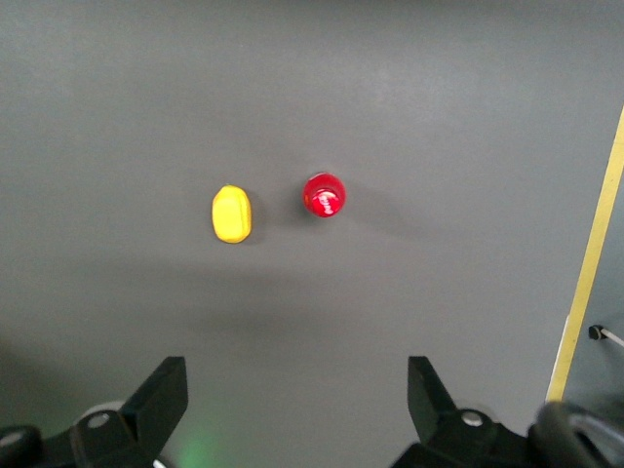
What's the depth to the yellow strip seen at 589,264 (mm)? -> approx. 568 mm
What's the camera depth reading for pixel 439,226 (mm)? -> approx. 552 mm
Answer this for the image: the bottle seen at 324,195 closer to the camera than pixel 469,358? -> yes
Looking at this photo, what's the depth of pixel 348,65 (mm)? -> approx. 506 mm
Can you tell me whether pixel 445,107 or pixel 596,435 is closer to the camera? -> pixel 596,435
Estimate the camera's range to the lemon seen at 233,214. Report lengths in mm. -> approx. 505 mm
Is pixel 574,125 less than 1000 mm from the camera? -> yes
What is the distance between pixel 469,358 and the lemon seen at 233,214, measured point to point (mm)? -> approx. 430 mm
